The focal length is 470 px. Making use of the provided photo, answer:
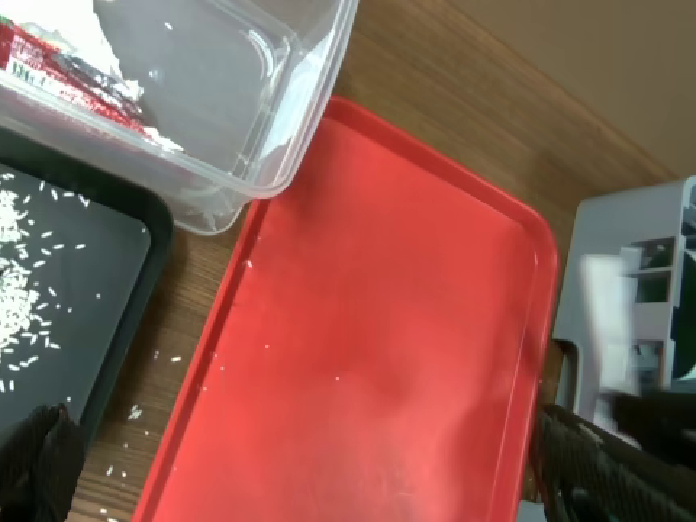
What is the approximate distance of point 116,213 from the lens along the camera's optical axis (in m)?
0.302

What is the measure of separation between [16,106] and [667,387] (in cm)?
47.7

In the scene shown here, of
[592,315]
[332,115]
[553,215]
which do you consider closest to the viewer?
[332,115]

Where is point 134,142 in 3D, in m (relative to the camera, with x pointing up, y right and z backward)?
(0.057, -0.104, -0.220)

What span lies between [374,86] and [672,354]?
327 mm

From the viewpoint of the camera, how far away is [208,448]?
307 millimetres

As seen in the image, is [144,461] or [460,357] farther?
[460,357]

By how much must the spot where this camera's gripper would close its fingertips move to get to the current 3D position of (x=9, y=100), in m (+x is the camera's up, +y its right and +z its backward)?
(0.114, -0.159, -0.124)

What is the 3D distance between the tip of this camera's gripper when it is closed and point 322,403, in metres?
0.266

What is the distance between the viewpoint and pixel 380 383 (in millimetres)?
376

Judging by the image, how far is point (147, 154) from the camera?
0.228 metres

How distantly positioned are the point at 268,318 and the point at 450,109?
0.891ft

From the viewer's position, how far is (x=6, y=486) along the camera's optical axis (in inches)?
2.70

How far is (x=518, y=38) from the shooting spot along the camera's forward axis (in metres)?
0.504

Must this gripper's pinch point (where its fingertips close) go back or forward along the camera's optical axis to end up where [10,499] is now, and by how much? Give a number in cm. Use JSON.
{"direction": "back", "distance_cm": 2.4}

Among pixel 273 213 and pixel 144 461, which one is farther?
pixel 273 213

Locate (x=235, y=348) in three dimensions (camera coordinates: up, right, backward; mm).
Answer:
(-62, -80, -326)

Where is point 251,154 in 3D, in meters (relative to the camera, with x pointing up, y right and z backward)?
(0.080, -0.073, -0.349)

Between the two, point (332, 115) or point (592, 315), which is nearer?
point (332, 115)

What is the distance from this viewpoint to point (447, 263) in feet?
1.396

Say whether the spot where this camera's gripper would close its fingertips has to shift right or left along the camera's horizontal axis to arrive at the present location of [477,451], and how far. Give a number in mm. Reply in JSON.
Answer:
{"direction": "right", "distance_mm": 119}

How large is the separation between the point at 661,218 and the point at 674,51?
167mm

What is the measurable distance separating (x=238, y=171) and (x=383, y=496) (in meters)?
0.270

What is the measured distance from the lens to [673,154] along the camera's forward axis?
0.599 metres

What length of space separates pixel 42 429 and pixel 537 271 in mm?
461

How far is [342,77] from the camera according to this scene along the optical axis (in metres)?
0.409

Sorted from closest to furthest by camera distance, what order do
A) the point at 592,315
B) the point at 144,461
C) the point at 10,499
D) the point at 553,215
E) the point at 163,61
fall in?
the point at 10,499
the point at 144,461
the point at 163,61
the point at 592,315
the point at 553,215
